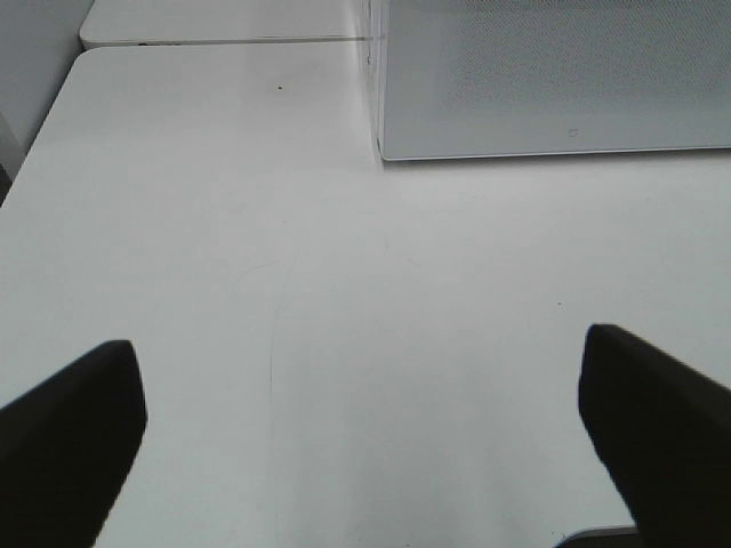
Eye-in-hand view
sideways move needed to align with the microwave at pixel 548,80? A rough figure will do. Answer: I'd say 16 centimetres right.
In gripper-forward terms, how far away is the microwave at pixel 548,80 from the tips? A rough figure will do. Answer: Approx. 38 centimetres.
